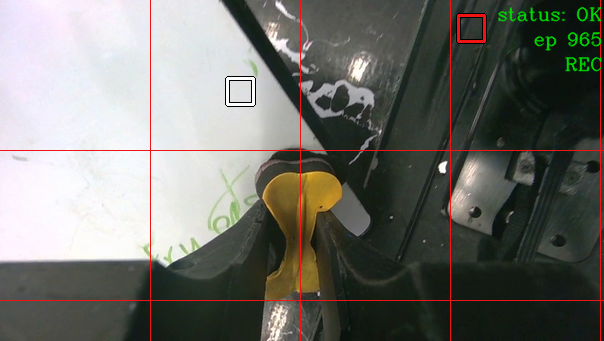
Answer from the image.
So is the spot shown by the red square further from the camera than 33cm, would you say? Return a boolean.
false

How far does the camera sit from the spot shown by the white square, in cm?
10.8cm

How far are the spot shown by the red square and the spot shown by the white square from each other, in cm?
15.7cm

